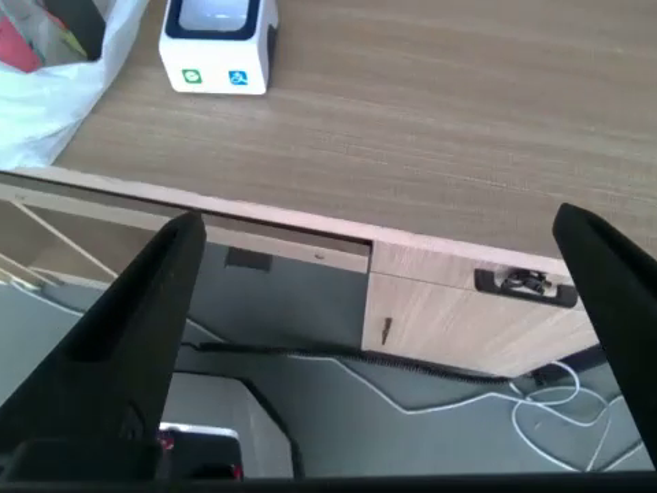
Question: How far does the camera sit from the scanner at (219, 44)?
A: 27.5cm B: 41.8cm
Answer: B

Question: For the spot at (431, 448) and the spot at (490, 233), how much farther from the camera is the first?
A: 36.4cm B: 12.9cm C: 21.7cm D: 61.3cm
Answer: D

Question: Less than 20cm from the camera: is that where the spot at (471, 237) is?
A: No B: Yes
Answer: A

Question: Tell me if the spot at (294, 437) is beyond 44cm from the camera.
A: No B: Yes
Answer: B

Question: What depth would a depth sensor at the camera report for the spot at (368, 100)?
A: 131.5cm B: 77.8cm C: 46.1cm D: 27.3cm
Answer: C

Question: Checking: how far is the spot at (550, 380) from my camera right now?
A: 58.8cm B: 104.7cm
Answer: B

Question: So how far is the scanner at (219, 44) from the spot at (368, 100)?
A: 15.4cm B: 57.5cm C: 23.9cm D: 37.1cm
Answer: A

